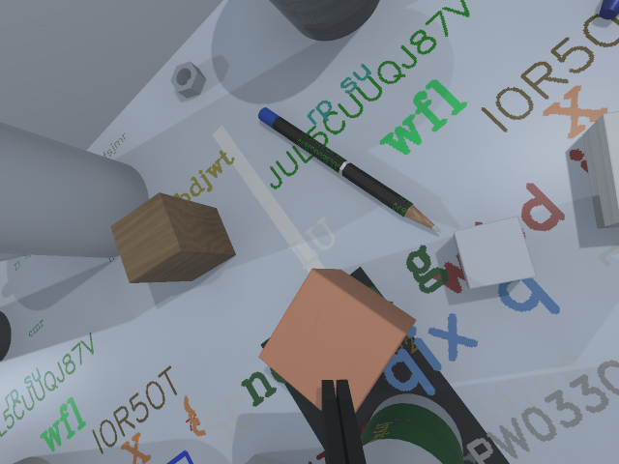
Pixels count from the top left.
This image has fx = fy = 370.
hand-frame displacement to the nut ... left: 9.4 cm, up: 15.0 cm and forward: 14.8 cm
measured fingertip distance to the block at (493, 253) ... 9.0 cm
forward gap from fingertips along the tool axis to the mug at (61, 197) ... 8.3 cm
